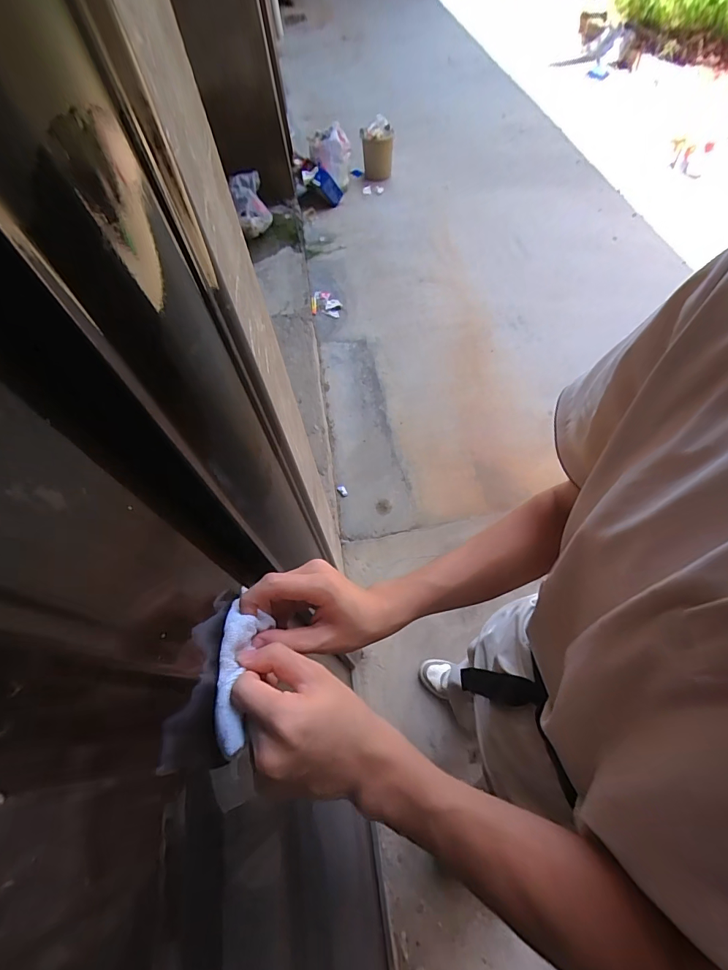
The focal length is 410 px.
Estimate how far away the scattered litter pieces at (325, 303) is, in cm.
165.4
